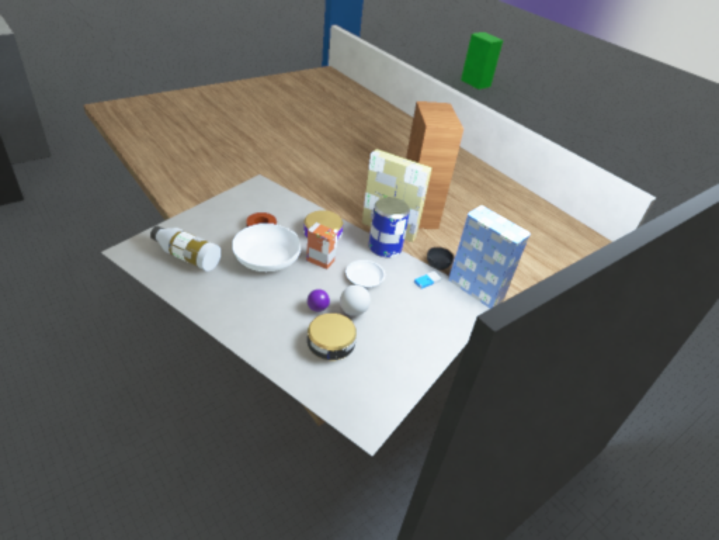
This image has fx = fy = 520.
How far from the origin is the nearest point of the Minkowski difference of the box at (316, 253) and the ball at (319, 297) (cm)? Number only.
9
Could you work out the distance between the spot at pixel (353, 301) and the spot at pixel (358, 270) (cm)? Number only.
14
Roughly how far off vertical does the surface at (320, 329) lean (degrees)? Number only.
90
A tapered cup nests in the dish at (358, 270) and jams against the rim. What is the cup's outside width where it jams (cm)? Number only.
7
